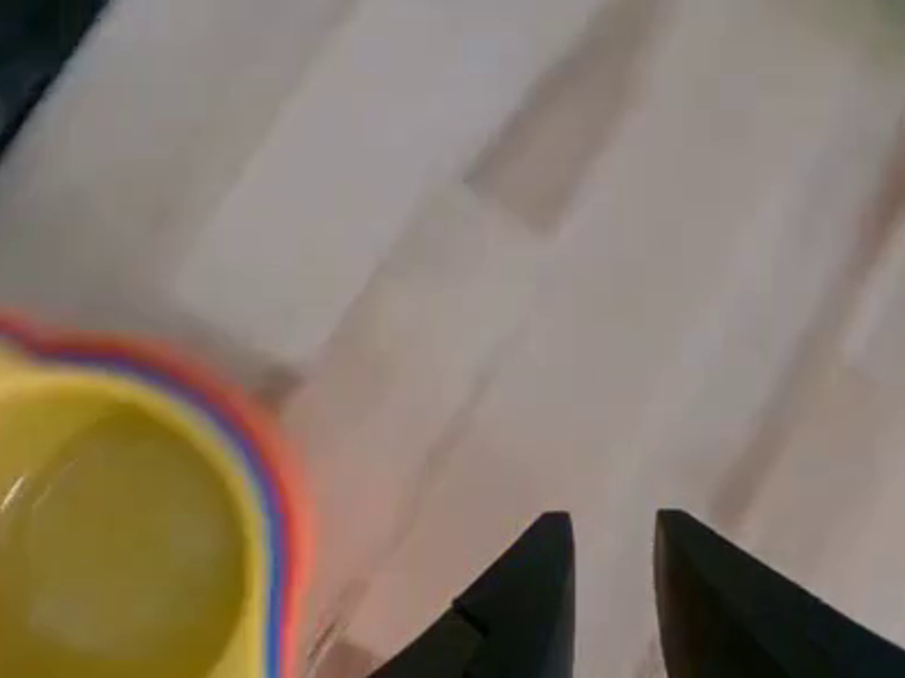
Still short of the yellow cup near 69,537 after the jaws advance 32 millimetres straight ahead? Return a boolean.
true
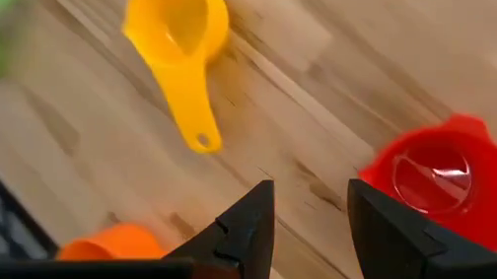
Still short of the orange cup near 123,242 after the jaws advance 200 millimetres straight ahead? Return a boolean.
false
